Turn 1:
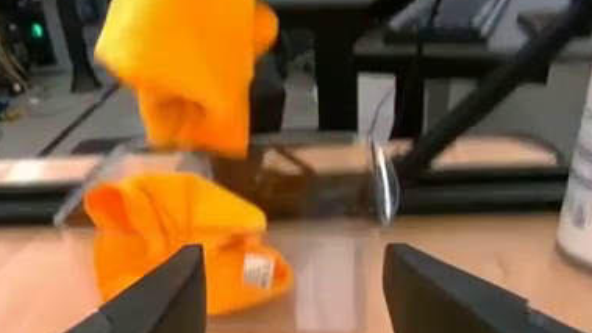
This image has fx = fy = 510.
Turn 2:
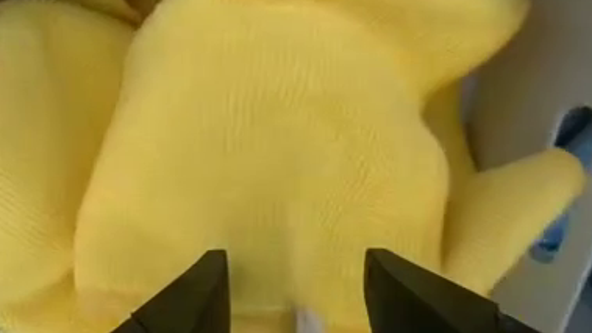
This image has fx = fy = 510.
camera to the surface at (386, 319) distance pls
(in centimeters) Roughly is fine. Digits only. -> 9
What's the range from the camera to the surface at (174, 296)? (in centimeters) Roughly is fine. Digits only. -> 8
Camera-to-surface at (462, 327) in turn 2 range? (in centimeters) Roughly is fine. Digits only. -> 7
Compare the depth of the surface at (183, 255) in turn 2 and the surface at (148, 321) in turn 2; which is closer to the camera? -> surface at (148, 321) in turn 2
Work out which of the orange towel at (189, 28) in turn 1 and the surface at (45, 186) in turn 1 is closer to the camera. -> orange towel at (189, 28) in turn 1
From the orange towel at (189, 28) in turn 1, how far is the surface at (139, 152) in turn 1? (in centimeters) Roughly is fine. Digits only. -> 23
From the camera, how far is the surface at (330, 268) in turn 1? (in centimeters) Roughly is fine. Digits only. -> 45
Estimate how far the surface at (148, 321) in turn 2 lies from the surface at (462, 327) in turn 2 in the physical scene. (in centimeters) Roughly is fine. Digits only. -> 4
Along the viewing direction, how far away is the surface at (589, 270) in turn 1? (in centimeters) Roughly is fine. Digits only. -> 44
